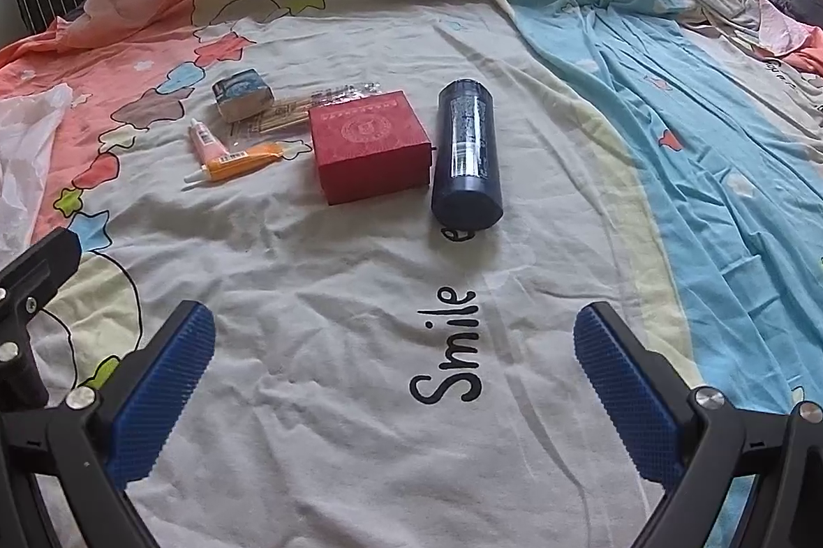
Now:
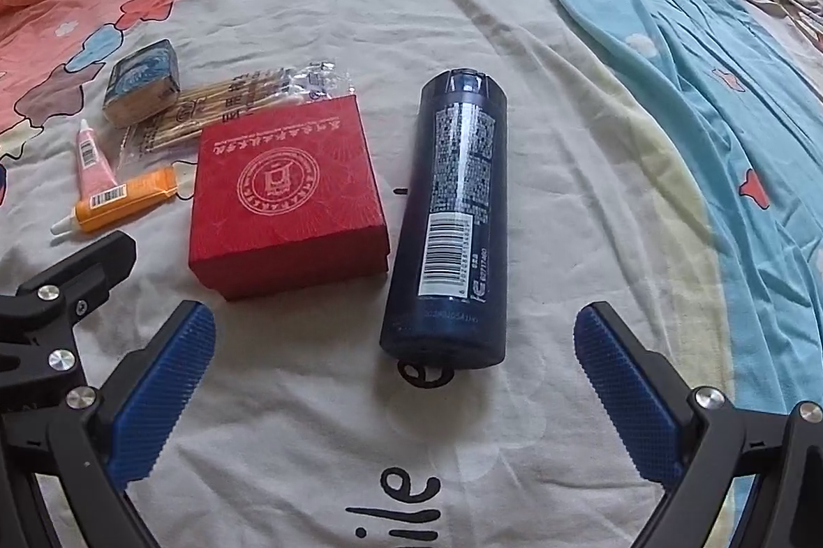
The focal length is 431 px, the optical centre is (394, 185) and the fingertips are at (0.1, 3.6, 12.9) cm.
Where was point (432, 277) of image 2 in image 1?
[458, 167]
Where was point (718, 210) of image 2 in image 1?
[639, 150]
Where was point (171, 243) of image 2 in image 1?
[286, 178]
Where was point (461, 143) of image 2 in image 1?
[467, 113]
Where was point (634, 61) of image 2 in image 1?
[580, 74]
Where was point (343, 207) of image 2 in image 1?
[406, 136]
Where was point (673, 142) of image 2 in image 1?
[604, 116]
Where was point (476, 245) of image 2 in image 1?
[481, 155]
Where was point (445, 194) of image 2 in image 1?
[461, 135]
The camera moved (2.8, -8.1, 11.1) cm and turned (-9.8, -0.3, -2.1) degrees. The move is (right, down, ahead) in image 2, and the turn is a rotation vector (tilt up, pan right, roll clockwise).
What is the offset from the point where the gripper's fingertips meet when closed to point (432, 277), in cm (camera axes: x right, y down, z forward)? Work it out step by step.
Same point in image 1: (458, 167)
Lens distortion: small
Without the rotation = (458, 167) rotated by (9.8, 0.3, 2.1) degrees = (464, 94)
Shift in y = 94 - 277 = -183 px
Pixels from centre = 94 - 185 = -91 px
Depth = (focal length * move down - pixels from centre * move ahead) / shift = (431 * (-8.1) - (-91) * 11.1) / (-183) = (-3491.1 - (-1010.1)) / (-183) = -2481 / (-183) = 13.6 cm
Right of the camera = (x - centre x) * depth / focal length = (432 - 394) * 13.6 / 431 = 1.2 cm
Down from the camera = (y - centre y) * depth / focal length = (277 - 185) * 13.6 / 431 = 2.9 cm
Offset = (right, down, depth) - fingertips = (1.2, 2.9, 13.6) - (0.1, 3.6, 12.9) = (1.1, -0.7, 0.7) cm
Between the fingers? maybe
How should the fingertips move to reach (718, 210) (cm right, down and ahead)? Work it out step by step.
Same point in image 1: (639, 150)
Lens distortion: too large to triangulate
Depth by eye ~ 16.8 cm
Right of the camera ~ 16.0 cm
Down from the camera ~ 1.2 cm
Offset = (right, down, depth) - fingertips = (16.0, 1.2, 16.8) - (0.1, 3.6, 12.9) = (15.9, -2.4, 3.9) cm
Between the fingers? no
